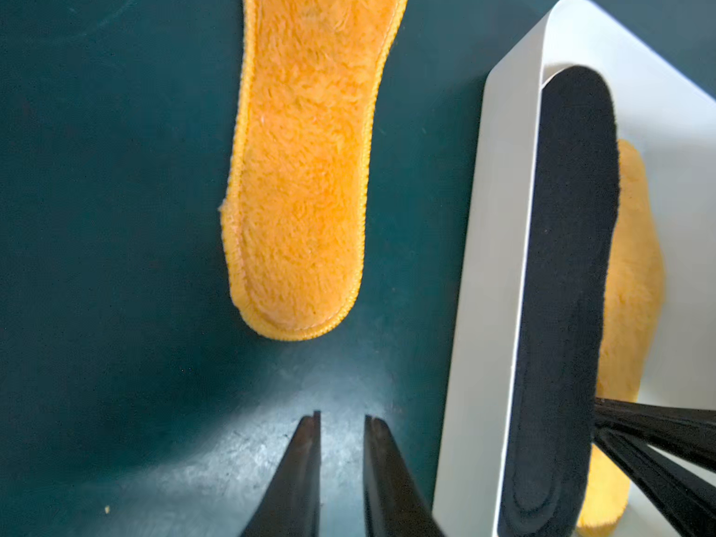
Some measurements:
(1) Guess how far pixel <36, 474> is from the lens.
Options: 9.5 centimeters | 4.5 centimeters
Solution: 9.5 centimeters
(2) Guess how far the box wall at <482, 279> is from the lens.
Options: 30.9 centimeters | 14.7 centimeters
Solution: 14.7 centimeters
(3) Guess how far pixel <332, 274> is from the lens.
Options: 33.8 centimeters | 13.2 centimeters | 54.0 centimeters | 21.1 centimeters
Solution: 13.2 centimeters
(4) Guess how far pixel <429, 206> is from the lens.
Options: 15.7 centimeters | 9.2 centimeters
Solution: 15.7 centimeters
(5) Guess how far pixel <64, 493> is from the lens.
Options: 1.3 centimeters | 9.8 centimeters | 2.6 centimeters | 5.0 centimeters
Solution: 9.8 centimeters
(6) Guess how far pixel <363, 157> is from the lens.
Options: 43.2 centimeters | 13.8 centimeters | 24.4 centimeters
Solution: 13.8 centimeters
